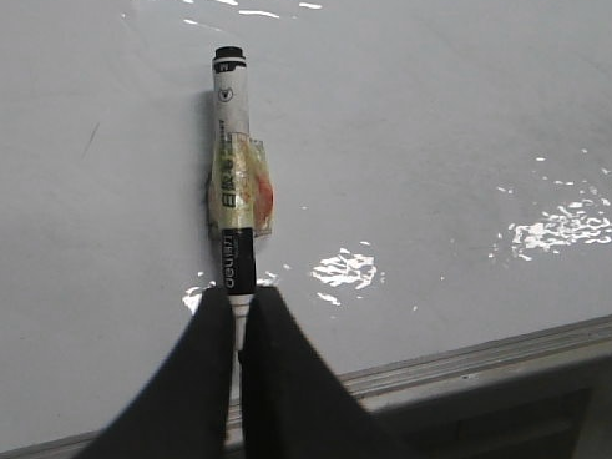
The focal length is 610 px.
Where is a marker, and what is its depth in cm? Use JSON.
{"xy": [232, 177], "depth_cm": 26.4}
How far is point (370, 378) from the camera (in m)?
0.284
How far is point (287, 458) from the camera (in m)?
0.064
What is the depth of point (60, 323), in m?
0.265
